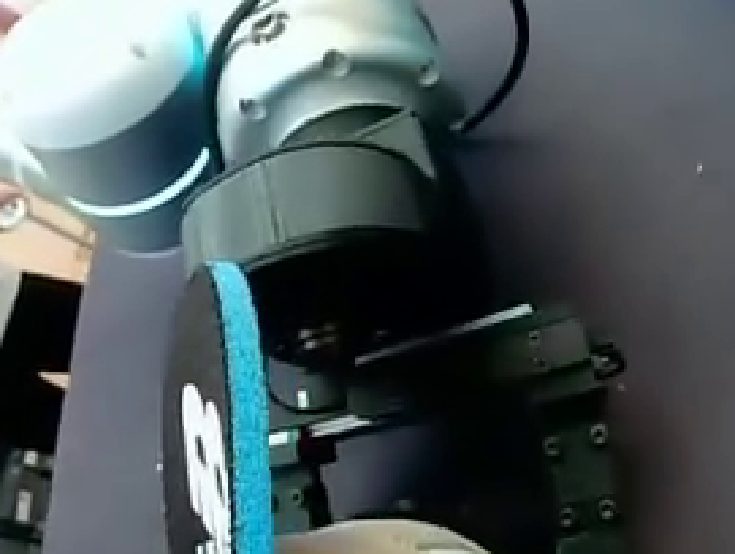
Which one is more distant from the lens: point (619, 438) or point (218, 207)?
point (619, 438)
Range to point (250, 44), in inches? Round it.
8 inches
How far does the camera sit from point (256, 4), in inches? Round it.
8 inches
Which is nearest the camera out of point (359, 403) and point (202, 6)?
point (359, 403)
